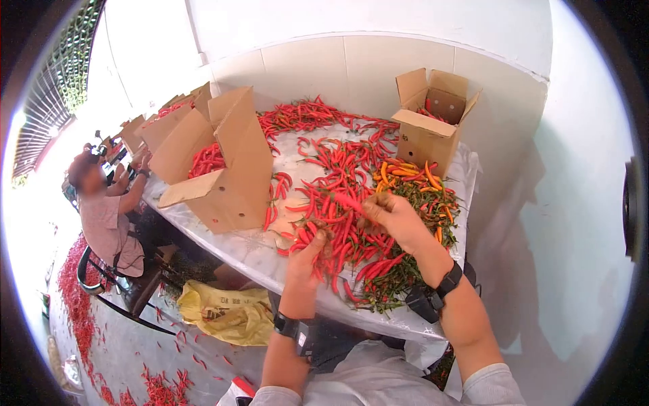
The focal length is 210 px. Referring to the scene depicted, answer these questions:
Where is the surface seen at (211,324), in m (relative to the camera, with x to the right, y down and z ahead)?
(-0.609, 0.627, 0.881)

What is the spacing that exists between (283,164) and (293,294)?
436 millimetres

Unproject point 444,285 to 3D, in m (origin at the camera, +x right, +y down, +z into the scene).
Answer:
(0.183, 0.115, 0.261)

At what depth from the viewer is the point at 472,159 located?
0.62 m

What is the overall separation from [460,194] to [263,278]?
534 millimetres

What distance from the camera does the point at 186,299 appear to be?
766 millimetres

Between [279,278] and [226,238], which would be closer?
[279,278]

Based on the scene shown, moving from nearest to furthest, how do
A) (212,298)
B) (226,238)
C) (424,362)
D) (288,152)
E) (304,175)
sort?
1. (424,362)
2. (226,238)
3. (304,175)
4. (288,152)
5. (212,298)

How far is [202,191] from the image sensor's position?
11.37 inches

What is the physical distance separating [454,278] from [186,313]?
1072 millimetres

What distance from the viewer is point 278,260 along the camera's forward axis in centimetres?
42.0

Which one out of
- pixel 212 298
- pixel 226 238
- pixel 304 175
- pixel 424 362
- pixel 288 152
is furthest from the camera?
pixel 212 298

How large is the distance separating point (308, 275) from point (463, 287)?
25.4 centimetres

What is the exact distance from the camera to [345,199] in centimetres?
32.8

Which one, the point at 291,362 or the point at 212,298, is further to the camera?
the point at 212,298

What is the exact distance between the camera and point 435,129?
352 mm

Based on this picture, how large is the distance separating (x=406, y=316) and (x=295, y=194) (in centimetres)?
39.4

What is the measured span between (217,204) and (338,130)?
538 millimetres

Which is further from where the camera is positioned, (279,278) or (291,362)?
(279,278)

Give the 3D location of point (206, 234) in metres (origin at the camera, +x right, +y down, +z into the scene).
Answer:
(-0.318, 0.068, 0.497)

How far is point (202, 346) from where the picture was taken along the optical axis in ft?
2.85

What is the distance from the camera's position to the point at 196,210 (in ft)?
1.34

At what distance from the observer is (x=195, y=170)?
1.359 ft
